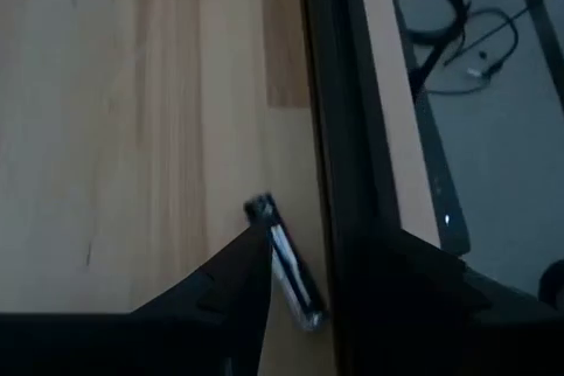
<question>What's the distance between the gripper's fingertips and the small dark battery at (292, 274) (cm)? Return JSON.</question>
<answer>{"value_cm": 1.8}</answer>
